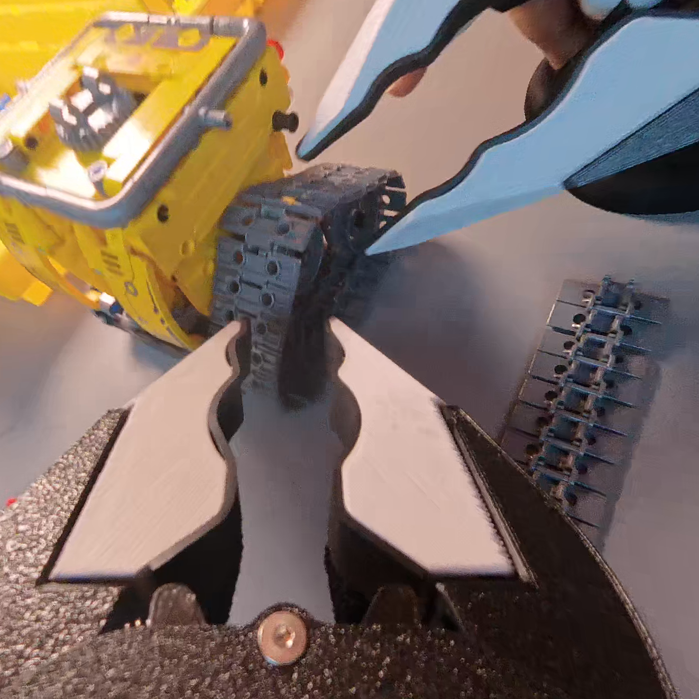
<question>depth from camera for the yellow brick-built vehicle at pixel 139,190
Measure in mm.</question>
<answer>121 millimeters</answer>
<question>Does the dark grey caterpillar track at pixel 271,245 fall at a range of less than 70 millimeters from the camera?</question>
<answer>Nope</answer>
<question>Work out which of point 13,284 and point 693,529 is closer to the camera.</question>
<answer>Point 693,529</answer>
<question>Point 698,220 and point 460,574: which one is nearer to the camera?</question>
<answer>Point 460,574</answer>
